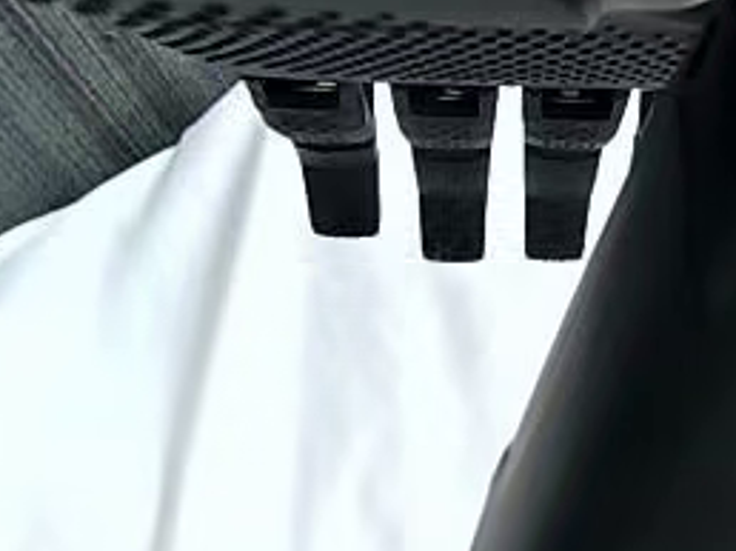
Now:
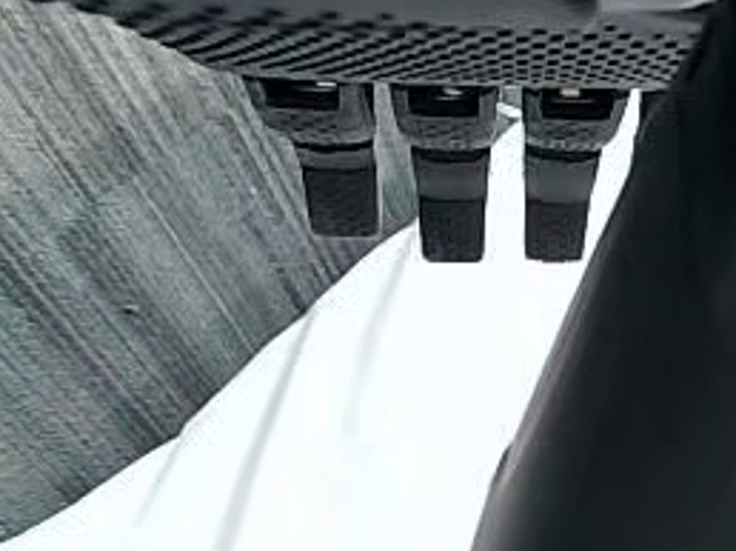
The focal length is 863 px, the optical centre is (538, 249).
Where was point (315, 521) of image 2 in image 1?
[294, 206]
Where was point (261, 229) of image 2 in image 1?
out of view
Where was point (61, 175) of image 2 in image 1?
out of view
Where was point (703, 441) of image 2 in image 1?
on the gripper
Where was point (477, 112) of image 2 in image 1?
on the gripper
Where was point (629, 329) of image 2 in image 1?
on the gripper
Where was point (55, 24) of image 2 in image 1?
out of view
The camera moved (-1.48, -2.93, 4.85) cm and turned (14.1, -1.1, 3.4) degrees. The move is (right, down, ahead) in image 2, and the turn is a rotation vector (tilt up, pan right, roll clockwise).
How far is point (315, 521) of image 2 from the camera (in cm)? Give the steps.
Match in image 1: (294, 206)
Lens distortion: small
With the camera's turn undone = (294, 206) rotated by (-14.1, 1.1, -3.4) degrees = (311, 435)
Shift in y = 435 − 521 = -86 px
Pixels from centre = 435 − 249 = 186 px
Depth = (focal length × move down − pixels from centre × move ahead) ÷ shift = (863 × (-2.93) − 186 × 4.85) ÷ (-86) = (-2528.59 − 902.1) ÷ (-86) = -3430.69 ÷ (-86) = 39.9 cm
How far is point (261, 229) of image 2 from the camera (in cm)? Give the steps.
Match in image 1: out of view, so can't triangulate
Estimated depth ≈ 93.6 cm
